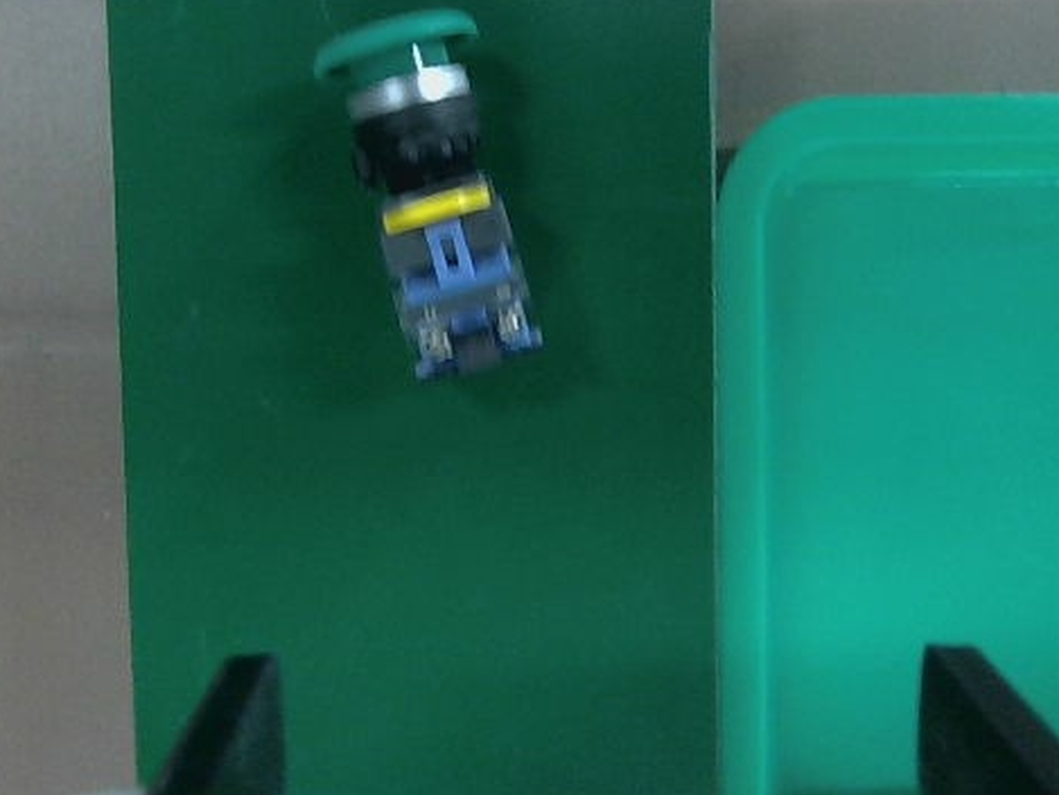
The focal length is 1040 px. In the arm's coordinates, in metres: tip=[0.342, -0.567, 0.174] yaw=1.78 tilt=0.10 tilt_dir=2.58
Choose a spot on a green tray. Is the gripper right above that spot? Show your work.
Green tray: at (976, 290)
Going straight down, the gripper lands at: (539, 517)
Error right in the image ≈ 0.150 m
Error up in the image ≈ 0.053 m
Image right, in the arm's axes = (cos(yaw), sin(yaw)) = (cos(1.78), sin(1.78)) = (-0.208, 0.978)
Image up, in the arm's axes = (-sin(yaw), cos(yaw)) = (-0.978, -0.208)
Move = error right · image right + error up · image up = 0.150 · (-0.208, 0.978) + 0.053 · (-0.978, -0.208) = (-0.083, 0.136) m
Target = tip + move = (0.342, -0.567) + (-0.083, 0.136) = (0.259, -0.431) m
Length of the move = √((-0.083)² + 0.136²) = 0.159 m
Lined up (within 0.02 m)? 0.159 ≥ 0.02, so no
